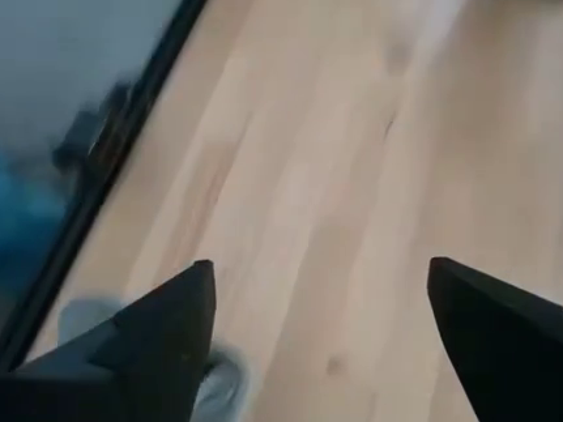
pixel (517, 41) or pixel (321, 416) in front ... pixel (321, 416)
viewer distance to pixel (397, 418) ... 353 mm
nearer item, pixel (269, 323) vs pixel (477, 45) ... pixel (269, 323)
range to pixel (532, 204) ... 428 mm
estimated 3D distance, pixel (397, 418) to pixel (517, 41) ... 438 mm
